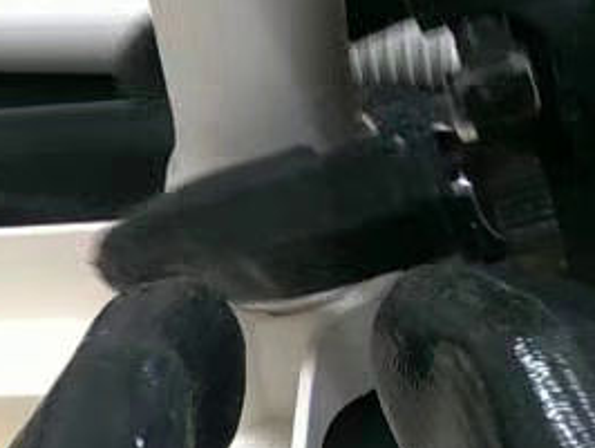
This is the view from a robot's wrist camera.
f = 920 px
How far is pixel (121, 402) from where the picture was taken?
A: 6.7 cm B: 11.4 cm
A
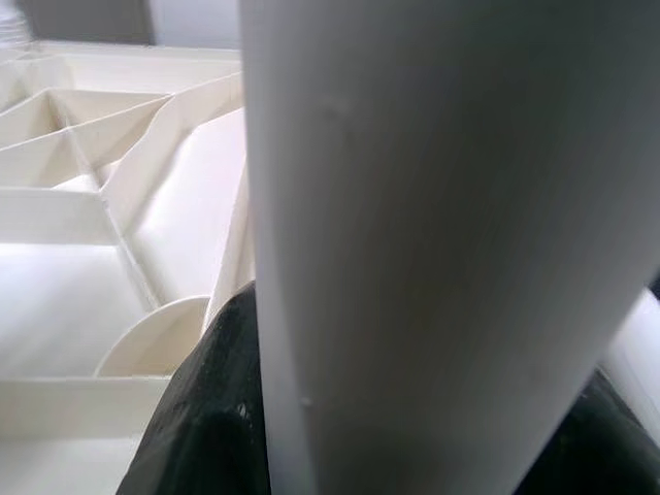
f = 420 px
How far is pixel (79, 161) from where the picture was taken?
A: 16.9 cm B: 26.9 cm
B
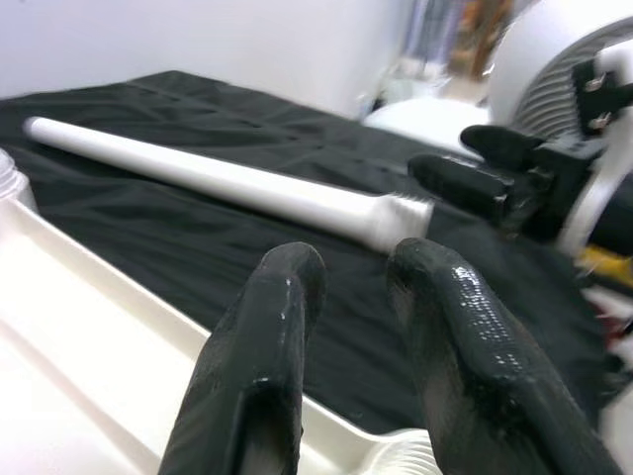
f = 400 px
How far is pixel (157, 184) from where the picture was taken?
A: 76.3 cm B: 36.1 cm
B
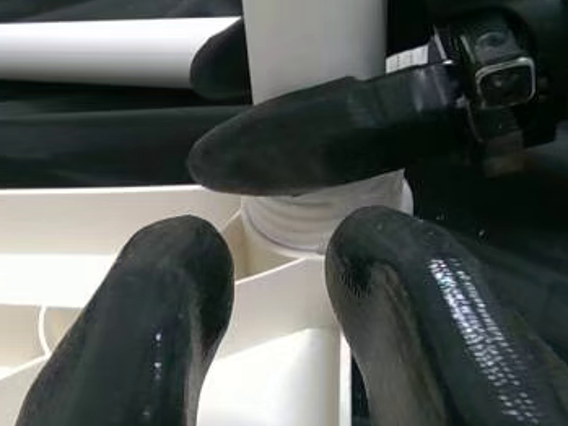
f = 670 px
How far is pixel (321, 147) from where the picture was taken?
A: 24.1 cm B: 16.4 cm
B
